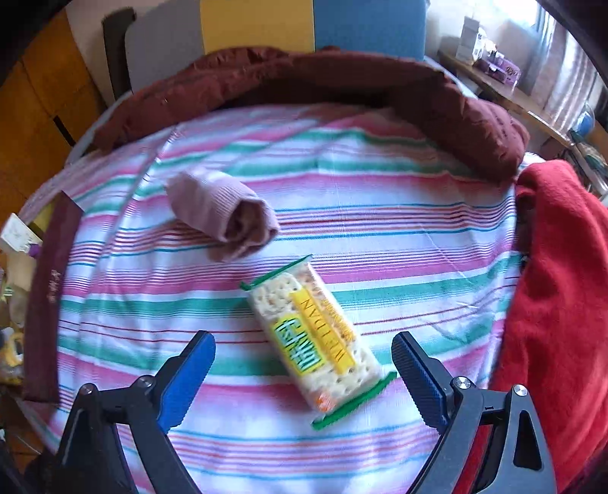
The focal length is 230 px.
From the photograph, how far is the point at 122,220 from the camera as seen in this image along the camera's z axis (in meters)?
0.19

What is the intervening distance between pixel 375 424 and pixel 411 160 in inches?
9.90

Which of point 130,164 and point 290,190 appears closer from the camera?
point 290,190

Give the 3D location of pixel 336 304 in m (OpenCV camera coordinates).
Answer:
(0.021, 0.023, 0.145)

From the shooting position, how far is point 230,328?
0.15 meters

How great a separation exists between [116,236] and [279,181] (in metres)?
0.18

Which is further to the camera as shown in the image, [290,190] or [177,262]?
[290,190]

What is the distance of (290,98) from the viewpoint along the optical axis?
10.68 inches

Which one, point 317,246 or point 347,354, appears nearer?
point 347,354

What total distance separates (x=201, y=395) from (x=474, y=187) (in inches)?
12.89

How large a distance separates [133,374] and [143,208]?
0.17m

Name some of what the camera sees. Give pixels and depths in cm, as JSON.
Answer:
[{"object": "cracker packet", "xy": [317, 338], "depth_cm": 13.2}]

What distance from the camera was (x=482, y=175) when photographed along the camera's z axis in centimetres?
20.6

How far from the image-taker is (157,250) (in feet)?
0.58

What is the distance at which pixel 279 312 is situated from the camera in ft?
0.46

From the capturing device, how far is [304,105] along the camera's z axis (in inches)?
10.62

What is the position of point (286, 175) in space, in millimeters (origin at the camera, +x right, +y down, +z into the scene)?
(-16, -87, 211)

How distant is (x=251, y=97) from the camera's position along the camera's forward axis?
268mm
